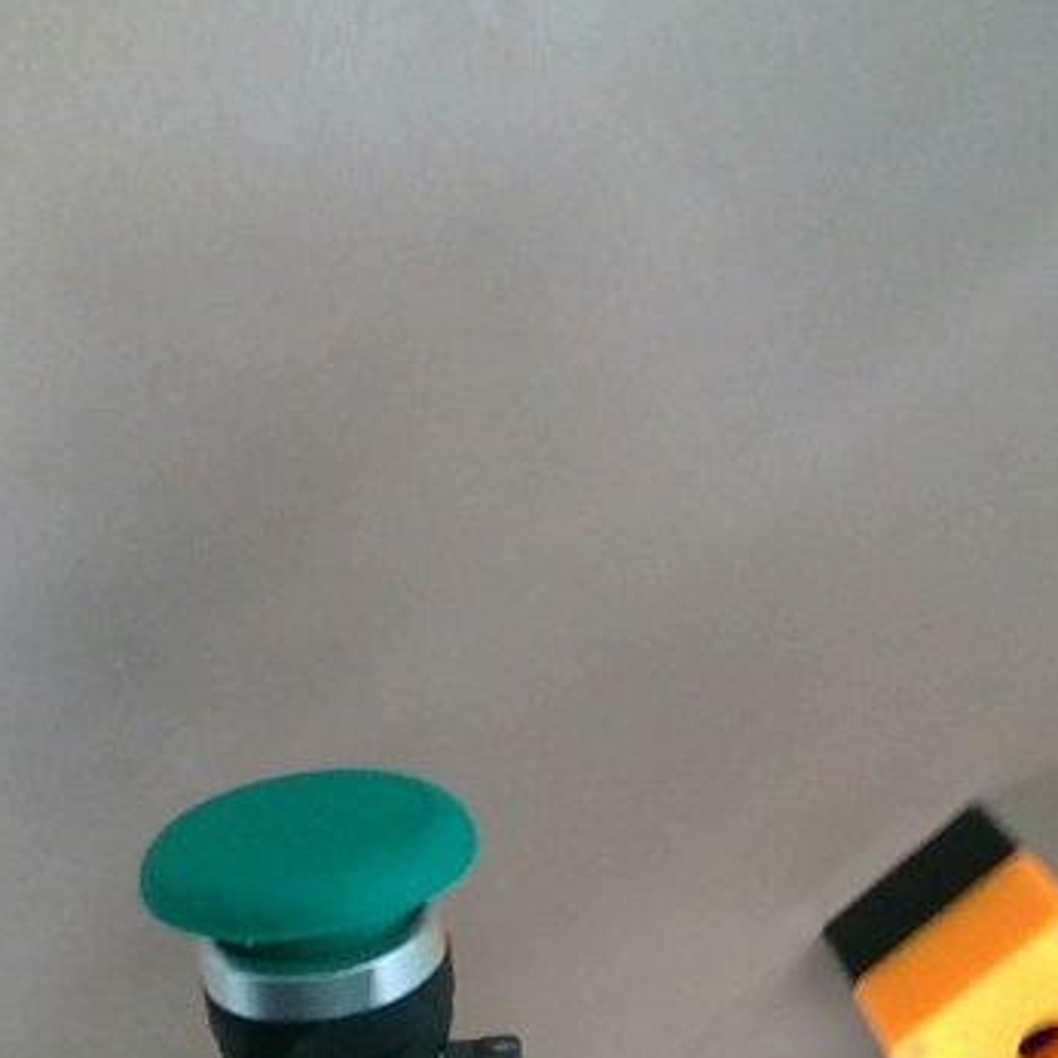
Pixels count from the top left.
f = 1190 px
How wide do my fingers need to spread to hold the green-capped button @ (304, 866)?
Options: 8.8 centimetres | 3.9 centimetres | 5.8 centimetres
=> 3.9 centimetres
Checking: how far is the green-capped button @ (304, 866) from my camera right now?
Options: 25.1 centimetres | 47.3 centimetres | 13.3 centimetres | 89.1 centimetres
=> 13.3 centimetres
